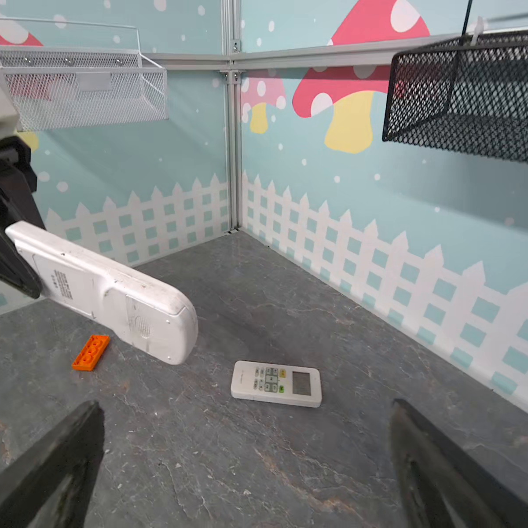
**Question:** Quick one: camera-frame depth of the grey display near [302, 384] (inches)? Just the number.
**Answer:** 17.2

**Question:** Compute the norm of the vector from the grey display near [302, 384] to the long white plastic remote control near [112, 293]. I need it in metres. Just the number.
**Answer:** 0.343

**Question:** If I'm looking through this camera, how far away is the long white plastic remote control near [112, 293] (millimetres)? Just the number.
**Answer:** 184

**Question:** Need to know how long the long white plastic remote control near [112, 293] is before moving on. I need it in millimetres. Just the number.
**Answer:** 139

